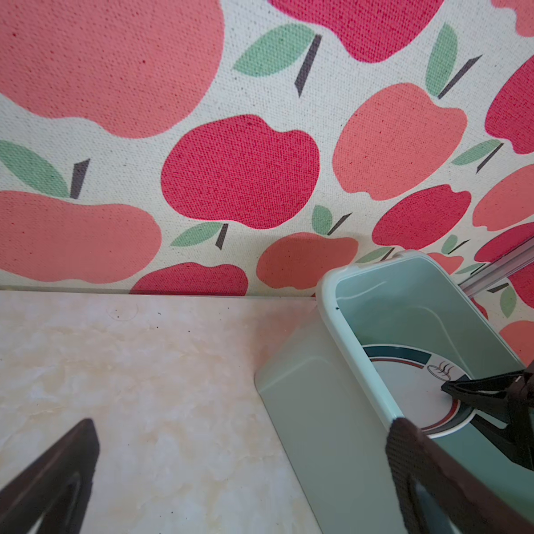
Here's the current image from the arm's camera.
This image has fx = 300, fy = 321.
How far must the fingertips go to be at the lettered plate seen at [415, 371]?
33.6 cm
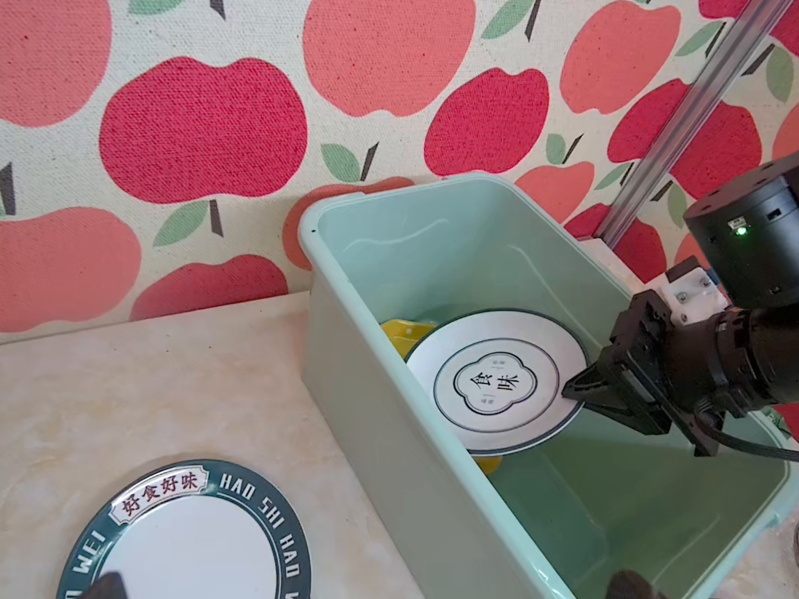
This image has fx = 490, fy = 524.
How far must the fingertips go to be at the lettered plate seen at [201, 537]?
36.0 cm
